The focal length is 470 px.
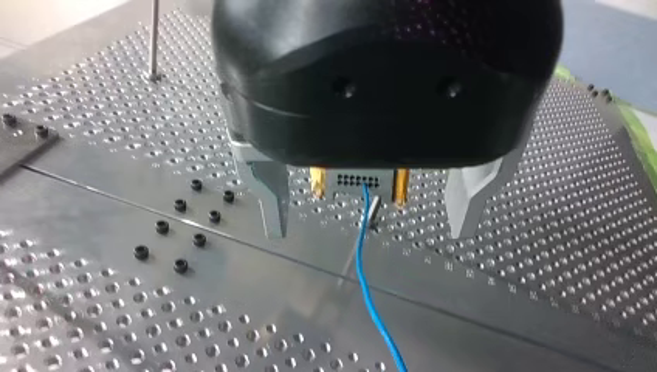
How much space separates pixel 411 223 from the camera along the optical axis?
46.5cm

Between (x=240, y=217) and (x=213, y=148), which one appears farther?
(x=213, y=148)

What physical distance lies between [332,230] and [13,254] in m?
0.241

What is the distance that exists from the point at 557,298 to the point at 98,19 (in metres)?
0.632

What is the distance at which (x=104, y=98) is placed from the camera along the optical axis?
48.4cm

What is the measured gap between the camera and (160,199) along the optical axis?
0.398 meters

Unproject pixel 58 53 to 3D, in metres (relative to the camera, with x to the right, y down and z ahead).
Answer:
(-0.306, -0.163, 0.524)

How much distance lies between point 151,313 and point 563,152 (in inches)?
23.26

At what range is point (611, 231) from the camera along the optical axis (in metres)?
0.542

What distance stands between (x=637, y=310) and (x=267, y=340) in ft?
1.169

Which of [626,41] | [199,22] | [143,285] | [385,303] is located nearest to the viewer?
[143,285]

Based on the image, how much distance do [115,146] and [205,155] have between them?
0.261ft

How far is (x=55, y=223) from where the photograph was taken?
0.350 meters

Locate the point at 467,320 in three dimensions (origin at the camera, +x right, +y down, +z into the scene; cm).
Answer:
(10.9, 9.7, 38.4)

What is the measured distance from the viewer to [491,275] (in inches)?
17.04

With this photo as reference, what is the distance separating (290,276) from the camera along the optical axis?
37.0 cm

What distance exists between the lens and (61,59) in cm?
51.6

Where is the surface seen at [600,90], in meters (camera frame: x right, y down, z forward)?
(0.527, -0.217, 0.934)

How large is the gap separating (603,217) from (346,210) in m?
0.328

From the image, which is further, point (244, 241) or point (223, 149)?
point (223, 149)

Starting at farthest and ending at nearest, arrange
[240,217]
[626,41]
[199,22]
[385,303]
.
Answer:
[626,41] → [199,22] → [240,217] → [385,303]

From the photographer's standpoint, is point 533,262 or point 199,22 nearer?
point 533,262

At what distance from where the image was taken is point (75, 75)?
501 millimetres
